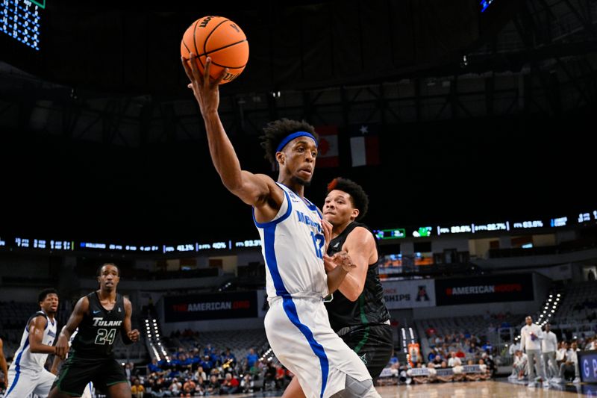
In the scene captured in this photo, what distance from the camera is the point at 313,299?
3682 millimetres

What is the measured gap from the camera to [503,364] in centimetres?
2319

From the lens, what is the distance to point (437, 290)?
111ft

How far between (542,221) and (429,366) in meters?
17.5

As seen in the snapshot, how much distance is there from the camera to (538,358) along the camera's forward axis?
57.3 ft

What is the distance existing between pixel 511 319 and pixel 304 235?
31.3 meters

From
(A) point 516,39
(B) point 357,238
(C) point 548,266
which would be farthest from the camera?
(C) point 548,266

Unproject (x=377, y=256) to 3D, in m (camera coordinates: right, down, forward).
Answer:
(0.60, 0.43, 4.92)

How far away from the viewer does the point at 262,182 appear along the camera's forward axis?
11.3 ft

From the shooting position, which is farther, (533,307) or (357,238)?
(533,307)

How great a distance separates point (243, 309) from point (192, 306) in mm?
2839

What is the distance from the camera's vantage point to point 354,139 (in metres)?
35.9

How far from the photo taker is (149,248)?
39656 millimetres

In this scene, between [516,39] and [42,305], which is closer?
[42,305]

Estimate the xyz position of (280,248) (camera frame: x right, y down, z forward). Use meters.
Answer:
(-0.10, 0.27, 3.62)

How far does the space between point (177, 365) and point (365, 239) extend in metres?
22.7

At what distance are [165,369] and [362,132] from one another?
1704 cm

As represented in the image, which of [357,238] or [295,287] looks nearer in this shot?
[295,287]

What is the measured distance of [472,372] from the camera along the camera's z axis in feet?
73.8

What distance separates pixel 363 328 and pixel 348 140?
3279 cm

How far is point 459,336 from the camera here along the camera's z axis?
2905 centimetres

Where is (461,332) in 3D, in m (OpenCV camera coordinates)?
(7.69, 6.30, 30.94)

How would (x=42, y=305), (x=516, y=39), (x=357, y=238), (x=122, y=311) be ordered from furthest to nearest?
(x=516, y=39) > (x=42, y=305) > (x=122, y=311) > (x=357, y=238)
